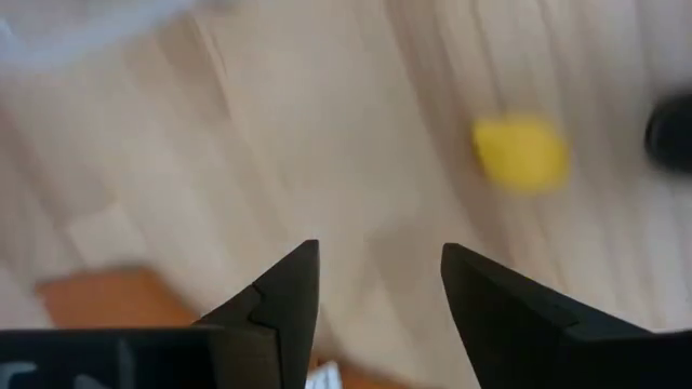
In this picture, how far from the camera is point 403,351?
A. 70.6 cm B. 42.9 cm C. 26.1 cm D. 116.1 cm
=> C. 26.1 cm
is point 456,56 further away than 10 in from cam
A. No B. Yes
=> A. No
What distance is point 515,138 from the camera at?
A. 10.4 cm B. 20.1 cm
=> B. 20.1 cm
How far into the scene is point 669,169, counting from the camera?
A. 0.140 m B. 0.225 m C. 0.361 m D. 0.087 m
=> B. 0.225 m
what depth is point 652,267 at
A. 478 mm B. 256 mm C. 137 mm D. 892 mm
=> B. 256 mm
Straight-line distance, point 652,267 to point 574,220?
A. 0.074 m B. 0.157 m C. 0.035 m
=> A. 0.074 m
